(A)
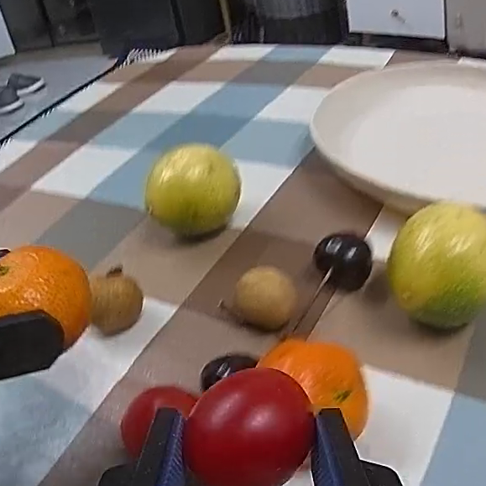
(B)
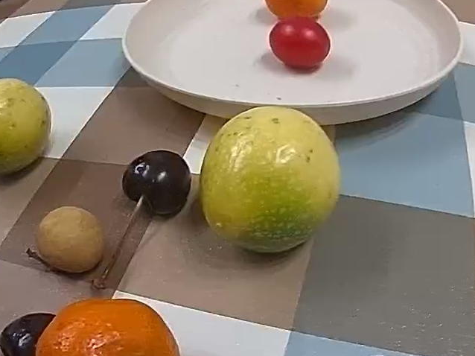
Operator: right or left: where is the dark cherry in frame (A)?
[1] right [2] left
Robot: 1
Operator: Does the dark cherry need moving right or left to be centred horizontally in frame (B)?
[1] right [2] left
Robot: 1
